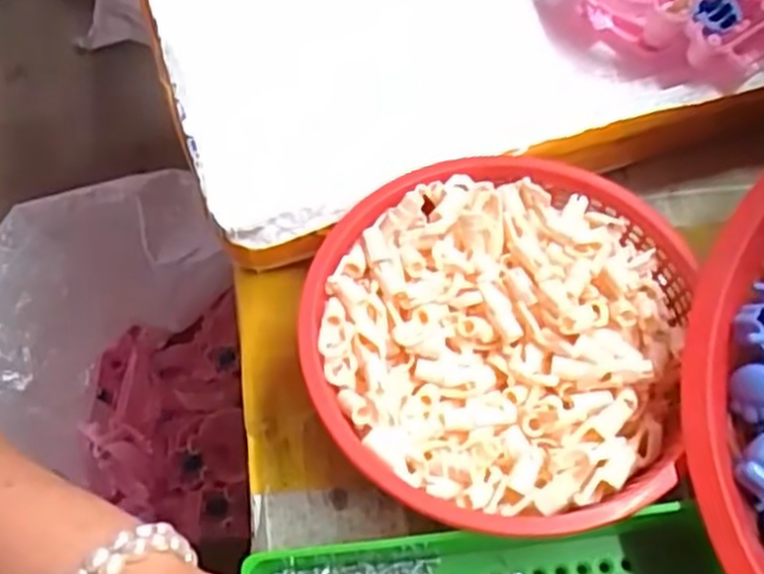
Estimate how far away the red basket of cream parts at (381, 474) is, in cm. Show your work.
Opposite edges: (297, 322), (685, 322)
Actual size ≈ 13.5 cm
Size in pixels = 685 − 297 = 388 px
Focal length ≈ 790 px
Distance = focal length × actual size / size in pixels = 790 × 13.5 / 388 = 27.5 cm
